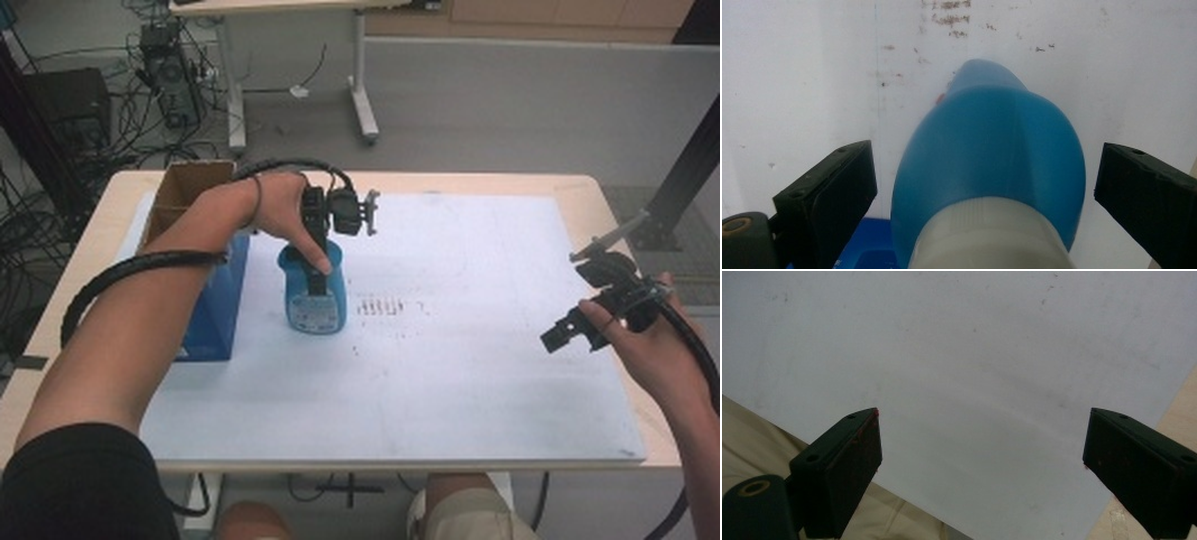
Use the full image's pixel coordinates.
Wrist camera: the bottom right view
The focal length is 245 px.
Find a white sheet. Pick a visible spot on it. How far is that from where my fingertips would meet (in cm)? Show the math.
Where the fingertips would meet: at (977, 419), depth ≈ 11.2 cm
White sheet: at (974, 355), depth ≈ 20.7 cm
Ahead = object depth − fingertip depth = 20.7 − 11.2 = 9.5 cm
Right of the fingertips ≈ 0.4 cm
Down from the fingertips ≈ -4.9 cm
Distance = √(ahead² + right² + down²) = √(9.5² + 0.4² + (-4.9)²) = 10.7 cm
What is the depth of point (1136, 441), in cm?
7.2
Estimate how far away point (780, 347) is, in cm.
24.6
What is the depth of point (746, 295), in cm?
24.6
